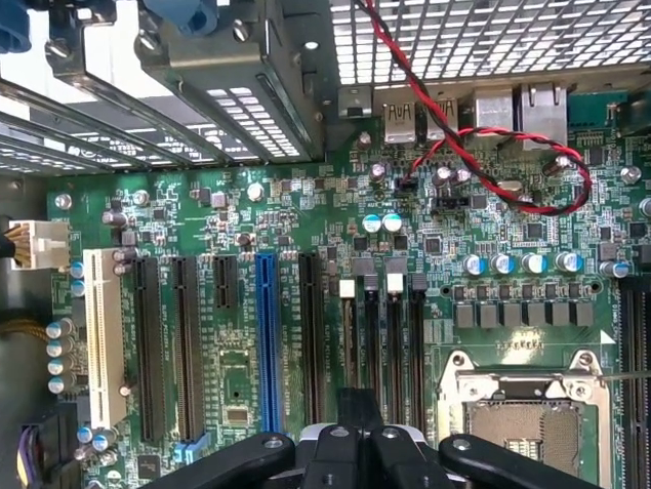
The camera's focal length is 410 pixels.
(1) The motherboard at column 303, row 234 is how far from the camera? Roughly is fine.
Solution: 0.19 meters.
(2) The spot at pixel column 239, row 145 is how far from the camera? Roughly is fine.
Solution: 0.16 meters.
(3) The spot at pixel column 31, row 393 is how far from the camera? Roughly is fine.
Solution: 0.20 meters.
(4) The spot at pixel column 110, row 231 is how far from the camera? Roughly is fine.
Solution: 0.20 meters.
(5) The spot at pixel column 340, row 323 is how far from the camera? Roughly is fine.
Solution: 0.19 meters.
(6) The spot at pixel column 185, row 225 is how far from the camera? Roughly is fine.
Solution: 0.20 meters.
